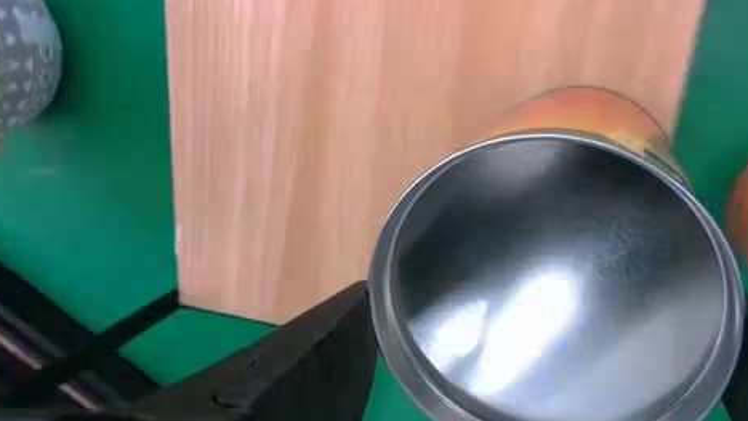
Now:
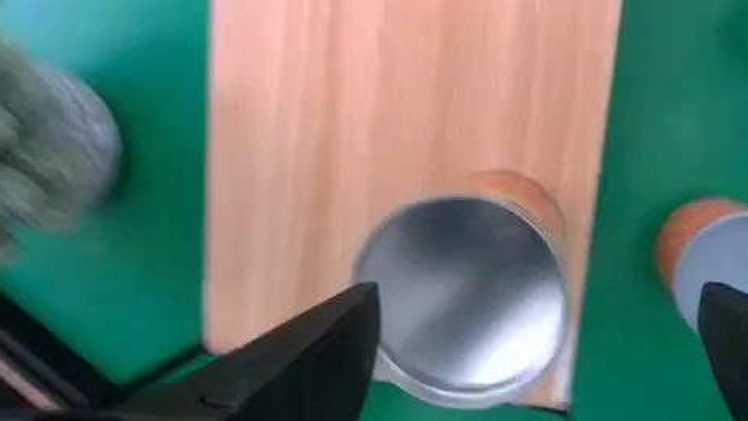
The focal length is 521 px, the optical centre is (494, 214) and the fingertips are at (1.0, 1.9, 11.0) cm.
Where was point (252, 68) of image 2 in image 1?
out of view
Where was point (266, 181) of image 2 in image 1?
[240, 99]
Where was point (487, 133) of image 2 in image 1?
[535, 41]
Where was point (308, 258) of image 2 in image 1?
[299, 200]
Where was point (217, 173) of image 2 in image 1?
[177, 87]
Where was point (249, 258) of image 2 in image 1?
[225, 197]
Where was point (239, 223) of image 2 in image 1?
[210, 152]
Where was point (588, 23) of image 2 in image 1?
out of view
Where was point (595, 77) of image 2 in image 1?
out of view
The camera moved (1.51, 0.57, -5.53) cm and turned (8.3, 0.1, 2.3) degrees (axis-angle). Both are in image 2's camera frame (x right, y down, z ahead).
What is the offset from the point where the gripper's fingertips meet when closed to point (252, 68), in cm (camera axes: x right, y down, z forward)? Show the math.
Same point in image 1: out of view, so can't triangulate
Depth by eye: about 25.4 cm
Right of the camera = (x - centre x) * depth / focal length = (252 - 494) * 25.4 / 521 = -11.8 cm
Down from the camera = (y - centre y) * depth / focal length = (68 - 214) * 25.4 / 521 = -7.1 cm
Offset = (right, down, depth) - fingertips = (-11.8, -7.1, 25.4) - (1.0, 1.9, 11.0) = (-12.8, -9.0, 14.4) cm
Between the fingers? no
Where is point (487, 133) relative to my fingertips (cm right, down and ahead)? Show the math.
Same point in image 1: (535, 41)
Lens distortion: small
Corrected for the turn = (535, 41) rotated by (-8.3, -0.1, -2.3) degrees = (527, 120)
Parallax in x = 527 - 487 = 40 px
Pixels from centre = 527 - 494 = 33 px
Depth = (focal length * move right - pixels from centre * move ahead) / parallax = (521 * 1.51 - 33 * (-5.53)) / 40 = (786.71 - (-182.49)) / 40 = 969.2 / 40 = 24.2 cm
Right of the camera = (x - centre x) * depth / focal length = (487 - 494) * 24.2 / 521 = -0.3 cm
Down from the camera = (y - centre y) * depth / focal length = (133 - 214) * 24.2 / 521 = -3.8 cm
Offset = (right, down, depth) - fingertips = (-0.3, -3.8, 24.2) - (1.0, 1.9, 11.0) = (-1.3, -5.7, 13.2) cm
Between the fingers? no
